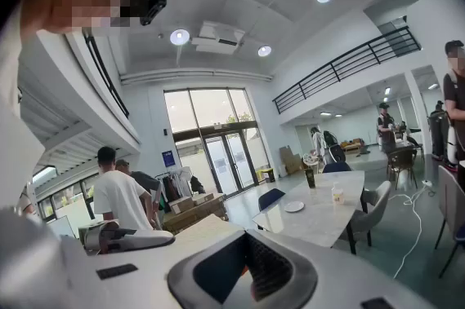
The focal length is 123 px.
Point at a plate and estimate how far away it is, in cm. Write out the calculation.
Location: (293, 207)
Endpoints: (284, 209), (304, 205)
Apparent size = √((304 - 284)² + (209 - 205)²) = 20 px
Actual size ≈ 15.5 cm
Distance = focal length × actual size / apparent size = 123 × 15.5 / 20 = 95.3 cm
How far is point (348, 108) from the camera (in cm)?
392.7
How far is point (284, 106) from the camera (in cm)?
483.8
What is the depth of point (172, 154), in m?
3.28
